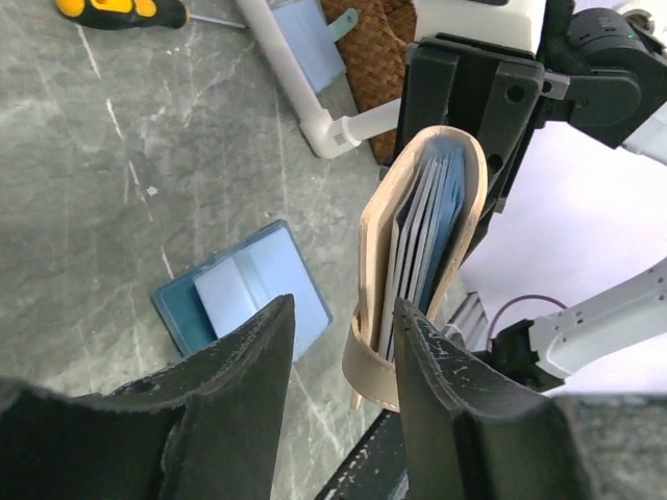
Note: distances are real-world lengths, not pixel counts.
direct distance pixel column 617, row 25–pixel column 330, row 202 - 30.0cm
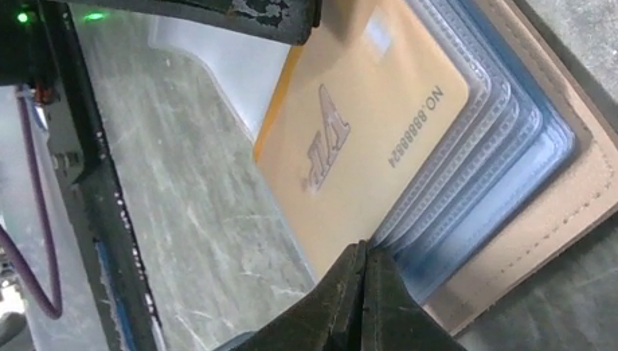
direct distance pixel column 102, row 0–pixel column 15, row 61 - 28.4cm
